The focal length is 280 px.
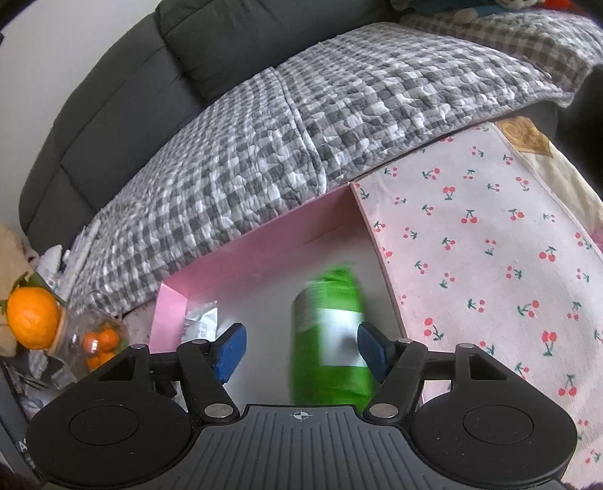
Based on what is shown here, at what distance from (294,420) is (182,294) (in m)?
0.312

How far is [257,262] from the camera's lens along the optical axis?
294mm

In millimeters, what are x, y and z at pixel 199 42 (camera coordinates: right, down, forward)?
(-262, -553, 519)

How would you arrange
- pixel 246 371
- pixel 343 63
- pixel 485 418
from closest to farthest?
1. pixel 485 418
2. pixel 246 371
3. pixel 343 63

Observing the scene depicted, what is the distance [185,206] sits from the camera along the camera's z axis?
13.05 inches

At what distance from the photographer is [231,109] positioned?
1.641 ft

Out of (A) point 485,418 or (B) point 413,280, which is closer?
(A) point 485,418

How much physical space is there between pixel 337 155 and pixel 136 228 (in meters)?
0.308

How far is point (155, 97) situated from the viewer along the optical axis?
61.2 cm

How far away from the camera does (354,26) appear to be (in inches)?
19.37

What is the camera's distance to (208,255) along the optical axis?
282mm

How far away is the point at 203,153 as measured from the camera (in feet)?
1.308

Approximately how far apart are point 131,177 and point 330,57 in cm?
66.1

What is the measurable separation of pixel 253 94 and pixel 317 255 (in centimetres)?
42.0

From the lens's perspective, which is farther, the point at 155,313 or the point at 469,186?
the point at 155,313

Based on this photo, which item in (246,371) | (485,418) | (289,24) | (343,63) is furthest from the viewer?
(289,24)

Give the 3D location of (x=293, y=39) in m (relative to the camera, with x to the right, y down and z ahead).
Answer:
(-0.022, -0.518, 0.509)

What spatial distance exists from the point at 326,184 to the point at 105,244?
53.1 centimetres

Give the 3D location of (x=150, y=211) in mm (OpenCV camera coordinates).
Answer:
(-225, -73, 369)

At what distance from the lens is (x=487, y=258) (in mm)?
179

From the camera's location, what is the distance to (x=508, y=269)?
16.6 centimetres

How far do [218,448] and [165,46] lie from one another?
2.946 ft
